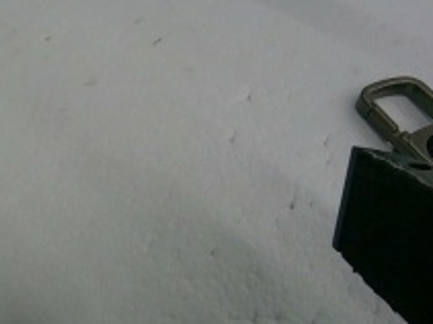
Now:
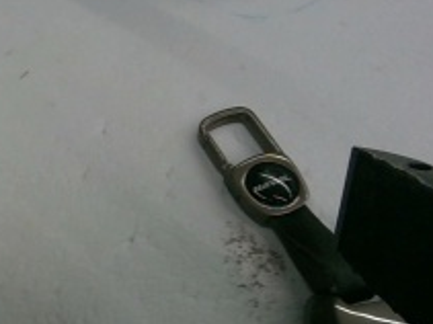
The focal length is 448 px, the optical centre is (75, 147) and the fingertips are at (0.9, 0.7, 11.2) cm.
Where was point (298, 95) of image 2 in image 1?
out of view
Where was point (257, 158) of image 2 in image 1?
out of view
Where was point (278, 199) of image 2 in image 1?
out of view
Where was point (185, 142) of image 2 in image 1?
[341, 111]
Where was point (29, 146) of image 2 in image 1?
[169, 108]
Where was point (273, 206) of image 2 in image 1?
out of view
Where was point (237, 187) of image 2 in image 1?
[417, 155]
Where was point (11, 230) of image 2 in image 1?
[156, 188]
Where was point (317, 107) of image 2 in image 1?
out of view
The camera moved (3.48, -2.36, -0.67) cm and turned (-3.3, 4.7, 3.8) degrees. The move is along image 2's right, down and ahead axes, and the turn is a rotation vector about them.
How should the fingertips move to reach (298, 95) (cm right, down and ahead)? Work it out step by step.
Same point in image 1: out of view, so can't triangulate
Depth ≈ 16.3 cm
Right of the camera = (x - centre x) · depth / focal length = (298 - 75) · 16.3 / 448 = 8.1 cm
Down from the camera = (y - centre y) · depth / focal length = (95 - 147) · 16.3 / 448 = -1.9 cm
Offset = (right, down, depth) - fingertips = (8.1, -1.9, 16.3) - (0.9, 0.7, 11.2) = (7.2, -2.6, 5.1) cm
If I closed now, would that point be between the fingertips? no
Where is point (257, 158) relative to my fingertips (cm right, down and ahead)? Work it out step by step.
Same point in image 1: out of view, so can't triangulate
Depth ≈ 14.2 cm
Right of the camera = (x - centre x) · depth / focal length = (257 - 75) · 14.2 / 448 = 5.8 cm
Down from the camera = (y - centre y) · depth / focal length = (158 - 147) · 14.2 / 448 = 0.3 cm
Offset = (right, down, depth) - fingertips = (5.8, 0.3, 14.2) - (0.9, 0.7, 11.2) = (4.9, -0.4, 3.0) cm
If I closed now, would that point be between the fingertips? no
